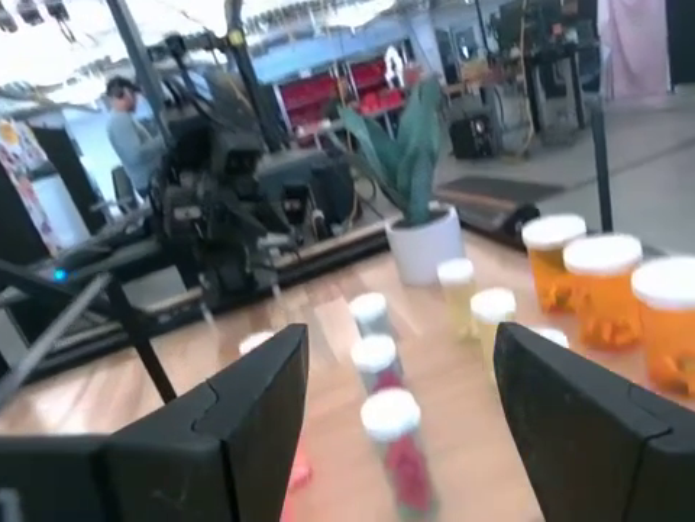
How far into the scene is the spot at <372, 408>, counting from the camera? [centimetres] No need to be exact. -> approximately 23 centimetres
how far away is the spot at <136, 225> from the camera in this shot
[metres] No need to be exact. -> approximately 1.14 metres
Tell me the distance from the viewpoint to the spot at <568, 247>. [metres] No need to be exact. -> approximately 0.33 metres
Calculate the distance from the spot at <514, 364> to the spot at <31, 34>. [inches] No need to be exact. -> approximately 187 inches
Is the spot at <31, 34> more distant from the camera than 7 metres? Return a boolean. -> false
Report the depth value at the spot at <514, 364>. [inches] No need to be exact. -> approximately 4 inches
